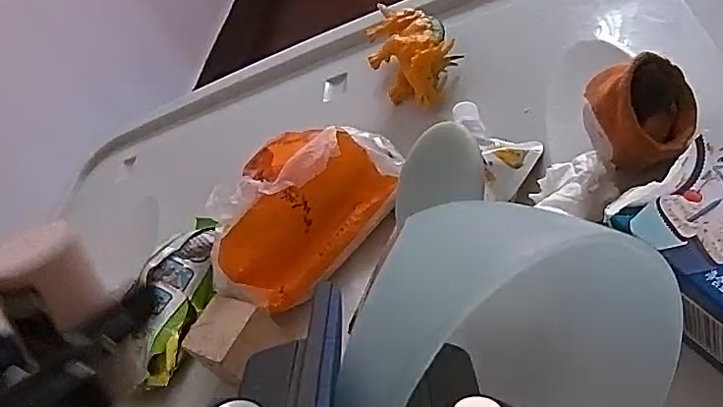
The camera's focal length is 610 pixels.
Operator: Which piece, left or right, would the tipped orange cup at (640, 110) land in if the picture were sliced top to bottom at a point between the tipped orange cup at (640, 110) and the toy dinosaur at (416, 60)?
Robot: Right
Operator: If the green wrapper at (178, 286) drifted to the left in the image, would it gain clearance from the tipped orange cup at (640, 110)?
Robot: Yes
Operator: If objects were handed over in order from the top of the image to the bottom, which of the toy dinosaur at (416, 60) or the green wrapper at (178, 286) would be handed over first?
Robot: The toy dinosaur
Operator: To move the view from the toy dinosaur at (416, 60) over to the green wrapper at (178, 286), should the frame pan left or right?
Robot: Left
